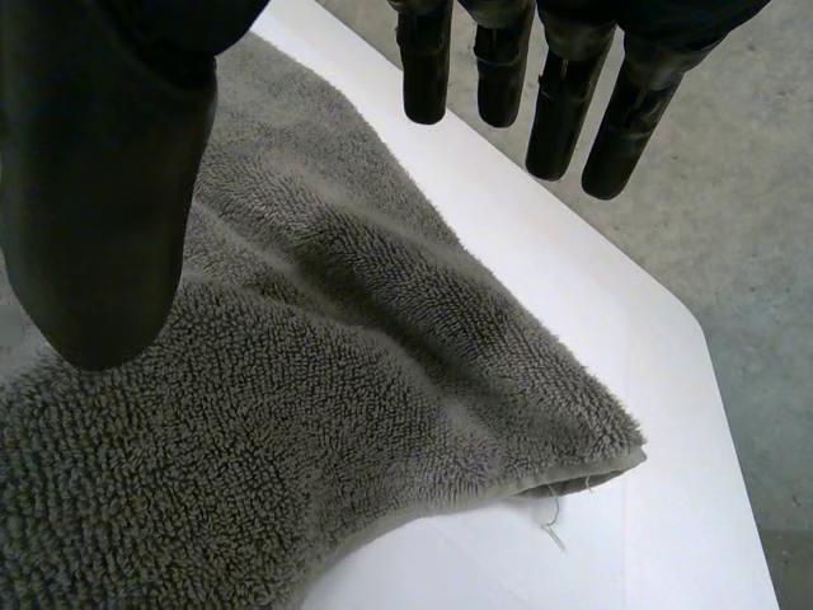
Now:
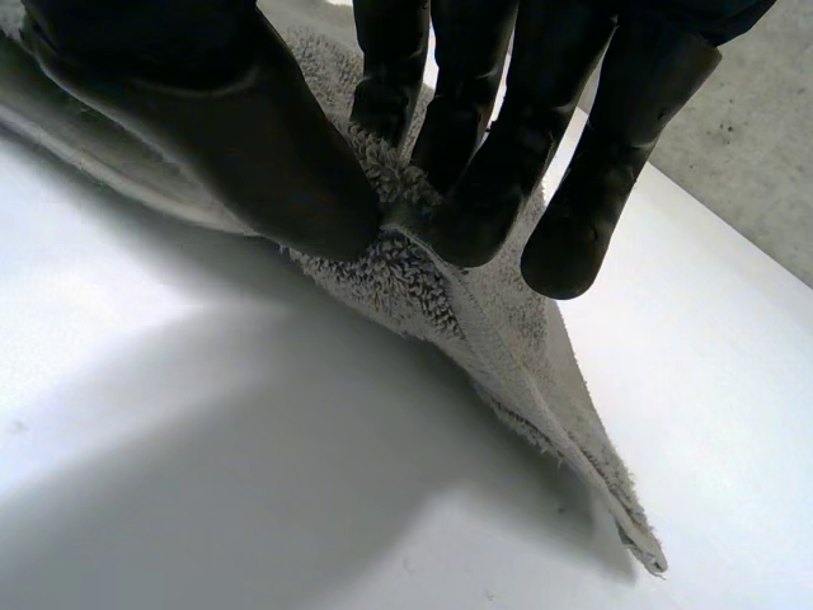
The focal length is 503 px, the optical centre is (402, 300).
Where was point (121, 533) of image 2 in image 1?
out of view
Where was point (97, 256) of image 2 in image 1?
out of view
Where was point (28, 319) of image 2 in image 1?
out of view
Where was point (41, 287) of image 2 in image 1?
out of view
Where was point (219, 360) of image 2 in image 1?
out of view
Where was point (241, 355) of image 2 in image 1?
out of view
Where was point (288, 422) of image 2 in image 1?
out of view
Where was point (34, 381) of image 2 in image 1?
out of view
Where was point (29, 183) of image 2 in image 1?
out of view
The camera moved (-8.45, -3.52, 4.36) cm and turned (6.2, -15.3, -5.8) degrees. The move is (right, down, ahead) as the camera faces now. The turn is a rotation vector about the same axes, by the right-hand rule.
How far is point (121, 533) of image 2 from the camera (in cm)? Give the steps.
Match in image 1: out of view, so can't triangulate
Depth by eye ≈ 10.5 cm
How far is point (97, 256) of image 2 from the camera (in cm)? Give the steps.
Match in image 1: out of view, so can't triangulate
Depth by eye ≈ 15.1 cm
